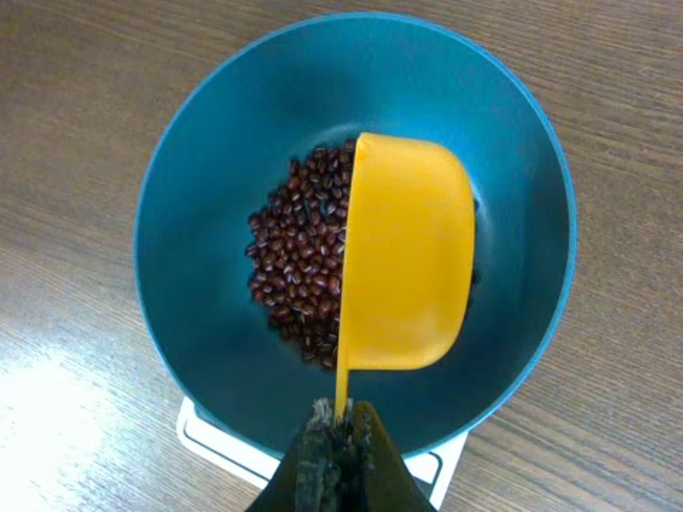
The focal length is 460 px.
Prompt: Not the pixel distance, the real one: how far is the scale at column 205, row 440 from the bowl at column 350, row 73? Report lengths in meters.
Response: 0.214 m

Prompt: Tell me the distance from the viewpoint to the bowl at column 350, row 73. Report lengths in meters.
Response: 0.204 m

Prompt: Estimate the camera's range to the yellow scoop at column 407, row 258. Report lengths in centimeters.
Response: 9.8 cm

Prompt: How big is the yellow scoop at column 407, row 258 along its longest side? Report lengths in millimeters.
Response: 52 mm

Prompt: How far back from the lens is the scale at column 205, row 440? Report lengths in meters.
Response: 0.265 m

